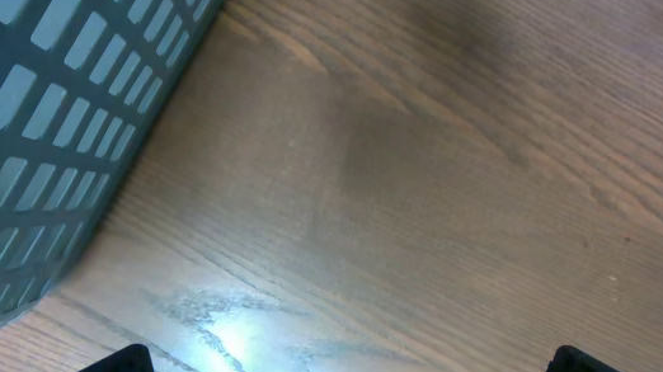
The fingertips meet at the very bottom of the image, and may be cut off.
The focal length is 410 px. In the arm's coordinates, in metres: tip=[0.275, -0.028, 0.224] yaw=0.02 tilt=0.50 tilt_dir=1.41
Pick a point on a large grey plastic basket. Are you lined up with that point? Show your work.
Large grey plastic basket: at (61, 62)
Going straight down, the gripper lands at: (316, 274)
Error right in the picture ~ -0.116 m
Error up in the picture ~ 0.104 m
Picture right, in the arm's axes = (cos(yaw), sin(yaw)) = (cos(0.02), sin(0.02)) = (1.000, 0.020)
Picture up, in the arm's axes = (-sin(yaw), cos(yaw)) = (-0.020, 1.000)
Move = error right * picture right + error up * picture up = -0.116 * (1.000, 0.020) + 0.104 * (-0.020, 1.000) = (-0.118, 0.102) m
Goal = tip + move = (0.275, -0.028) + (-0.118, 0.102) = (0.157, 0.074) m
Distance to move = sqrt((-0.118)**2 + 0.102**2) = 0.156 m
Lined up (within 0.02 m)? 0.156 >= 0.02, so no
